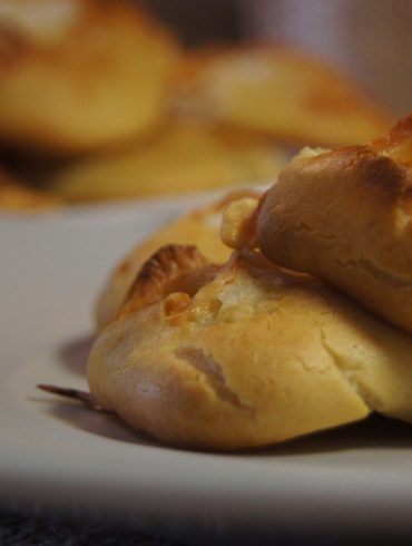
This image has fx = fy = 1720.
What's the range from the camera to the blurred pastry at (x=172, y=164)?
That's 55.4 centimetres.
